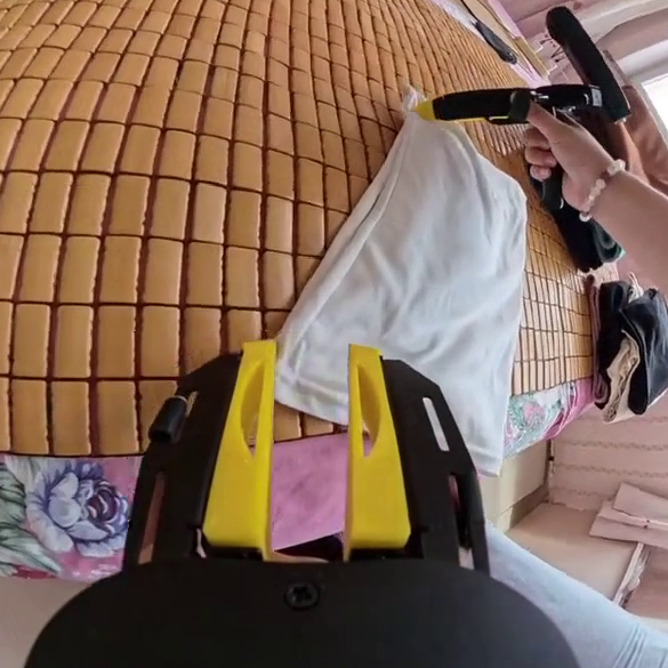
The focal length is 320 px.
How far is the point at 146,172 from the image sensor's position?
17.0 centimetres

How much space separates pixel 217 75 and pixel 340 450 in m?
0.31

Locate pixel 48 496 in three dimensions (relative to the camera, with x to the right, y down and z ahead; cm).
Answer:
(-15.8, 9.0, 12.1)

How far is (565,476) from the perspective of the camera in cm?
146.6

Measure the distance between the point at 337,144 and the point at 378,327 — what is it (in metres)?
0.17

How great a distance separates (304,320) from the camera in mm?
215

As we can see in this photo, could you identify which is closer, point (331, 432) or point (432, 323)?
point (331, 432)

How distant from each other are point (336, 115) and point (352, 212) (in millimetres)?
109

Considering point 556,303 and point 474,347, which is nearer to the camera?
point 474,347

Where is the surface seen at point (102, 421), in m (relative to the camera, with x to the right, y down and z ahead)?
(-0.126, 0.048, 0.143)

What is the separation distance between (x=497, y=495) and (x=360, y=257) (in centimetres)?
151.4

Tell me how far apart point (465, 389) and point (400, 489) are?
241 millimetres

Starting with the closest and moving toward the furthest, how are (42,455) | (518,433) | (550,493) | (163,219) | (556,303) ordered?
(42,455), (163,219), (518,433), (556,303), (550,493)

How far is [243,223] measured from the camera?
0.20 m

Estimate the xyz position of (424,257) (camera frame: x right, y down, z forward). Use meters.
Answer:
(0.082, -0.069, 0.283)

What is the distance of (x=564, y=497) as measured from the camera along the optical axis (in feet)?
4.73

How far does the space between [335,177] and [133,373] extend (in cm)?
21.2

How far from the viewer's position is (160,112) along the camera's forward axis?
0.18m

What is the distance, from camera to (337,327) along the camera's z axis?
228 mm

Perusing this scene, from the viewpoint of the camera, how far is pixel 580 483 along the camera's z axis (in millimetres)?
1377

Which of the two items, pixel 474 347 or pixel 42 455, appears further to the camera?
pixel 474 347

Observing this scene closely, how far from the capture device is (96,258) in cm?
15.1

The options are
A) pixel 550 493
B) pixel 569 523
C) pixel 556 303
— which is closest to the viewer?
pixel 556 303
